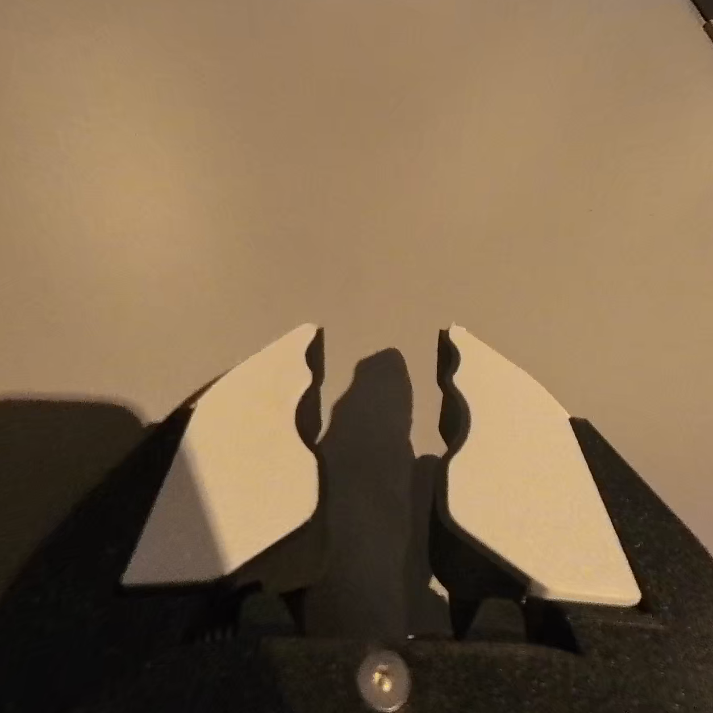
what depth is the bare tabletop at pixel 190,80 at 0.183 m
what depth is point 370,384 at 0.165 m
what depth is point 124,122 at 0.168 m
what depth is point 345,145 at 0.197 m
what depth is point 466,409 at 0.091 m
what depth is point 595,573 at 0.061 m
